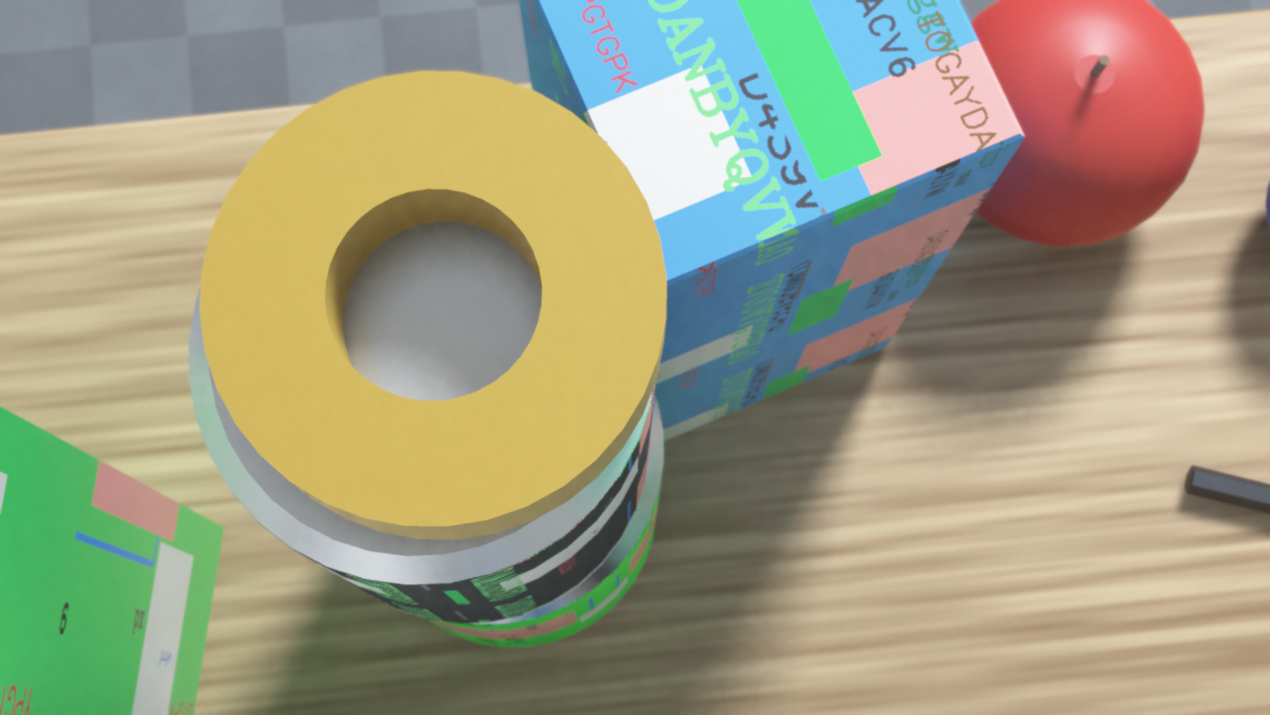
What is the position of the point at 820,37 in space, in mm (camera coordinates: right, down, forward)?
(33, -56, 355)

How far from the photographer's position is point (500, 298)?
0.316 m

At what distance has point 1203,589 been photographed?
52.8 centimetres

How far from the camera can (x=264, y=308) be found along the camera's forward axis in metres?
0.296

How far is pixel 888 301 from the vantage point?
0.466 m

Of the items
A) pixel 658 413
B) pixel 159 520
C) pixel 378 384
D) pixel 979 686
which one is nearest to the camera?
pixel 378 384

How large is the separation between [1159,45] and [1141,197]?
1.47 inches

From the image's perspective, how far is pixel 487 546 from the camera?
1.015ft

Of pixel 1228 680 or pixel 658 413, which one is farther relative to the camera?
pixel 1228 680

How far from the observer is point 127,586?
1.433ft

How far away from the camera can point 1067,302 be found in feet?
1.779

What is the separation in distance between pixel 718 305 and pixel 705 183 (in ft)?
0.128

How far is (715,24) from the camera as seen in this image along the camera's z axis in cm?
35.5

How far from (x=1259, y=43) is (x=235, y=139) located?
0.283 m

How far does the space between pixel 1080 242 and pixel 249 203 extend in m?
0.275

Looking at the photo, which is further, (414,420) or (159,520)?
(159,520)

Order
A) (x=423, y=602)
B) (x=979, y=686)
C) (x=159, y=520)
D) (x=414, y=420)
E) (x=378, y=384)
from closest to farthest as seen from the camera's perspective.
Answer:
(x=414, y=420) → (x=378, y=384) → (x=423, y=602) → (x=159, y=520) → (x=979, y=686)

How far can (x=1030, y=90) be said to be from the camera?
1.608 ft

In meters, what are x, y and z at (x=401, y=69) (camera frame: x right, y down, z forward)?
(-0.137, -0.169, 1.183)

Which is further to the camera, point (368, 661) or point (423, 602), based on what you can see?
point (368, 661)

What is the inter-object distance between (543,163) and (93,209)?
279mm

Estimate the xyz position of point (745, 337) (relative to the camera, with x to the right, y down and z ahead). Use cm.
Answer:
(2.4, -0.4, 43.1)

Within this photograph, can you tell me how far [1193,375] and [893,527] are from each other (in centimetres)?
9.1
